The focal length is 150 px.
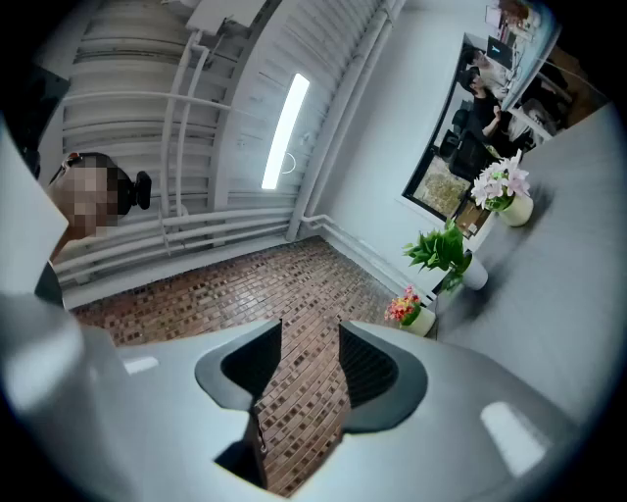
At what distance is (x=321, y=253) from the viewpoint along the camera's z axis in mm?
2593

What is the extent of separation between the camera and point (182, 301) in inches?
42.00

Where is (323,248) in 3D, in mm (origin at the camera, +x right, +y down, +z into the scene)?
(223, 24, 2739)

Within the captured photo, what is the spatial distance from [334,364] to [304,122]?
3033 mm

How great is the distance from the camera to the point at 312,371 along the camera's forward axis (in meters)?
1.039

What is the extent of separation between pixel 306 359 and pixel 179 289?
136.4cm

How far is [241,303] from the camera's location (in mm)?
1326

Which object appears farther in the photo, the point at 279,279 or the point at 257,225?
the point at 257,225

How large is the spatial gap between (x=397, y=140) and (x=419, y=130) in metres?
0.378

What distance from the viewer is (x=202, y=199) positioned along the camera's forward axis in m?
1.555

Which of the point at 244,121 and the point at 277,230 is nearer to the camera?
the point at 244,121

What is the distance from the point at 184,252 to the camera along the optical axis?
1.510 meters

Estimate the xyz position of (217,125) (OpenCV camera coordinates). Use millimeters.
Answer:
(-1007, -1301, 1140)

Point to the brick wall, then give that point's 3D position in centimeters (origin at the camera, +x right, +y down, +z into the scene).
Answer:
(295,295), at (-19.0, 56.0, 165.6)

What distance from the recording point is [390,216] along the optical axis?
2.127 meters

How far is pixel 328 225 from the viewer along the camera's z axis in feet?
8.765

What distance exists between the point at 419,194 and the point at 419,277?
4.243ft

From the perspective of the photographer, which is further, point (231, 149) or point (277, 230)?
point (277, 230)
